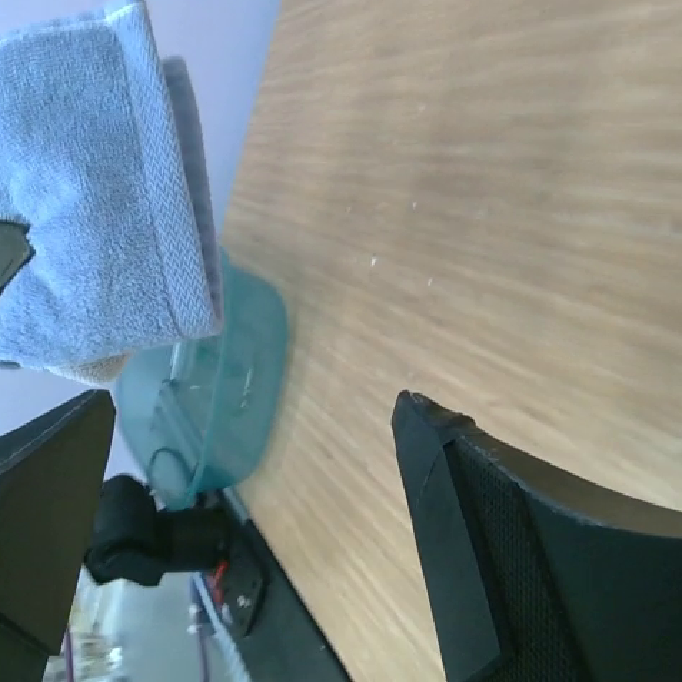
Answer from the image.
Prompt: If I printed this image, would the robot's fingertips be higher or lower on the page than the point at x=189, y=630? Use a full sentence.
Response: In the image, the robot's fingertips appear higher than the point at x=189, y=630.

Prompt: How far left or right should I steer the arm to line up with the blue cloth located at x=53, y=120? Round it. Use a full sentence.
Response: Seen from the wrist camera, the blue cloth located at x=53, y=120 is offset from the fingertips by 0.07 m to the left.

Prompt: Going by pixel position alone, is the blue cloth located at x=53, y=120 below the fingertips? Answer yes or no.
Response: No.

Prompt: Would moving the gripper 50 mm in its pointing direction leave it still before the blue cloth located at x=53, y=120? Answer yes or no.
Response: Yes

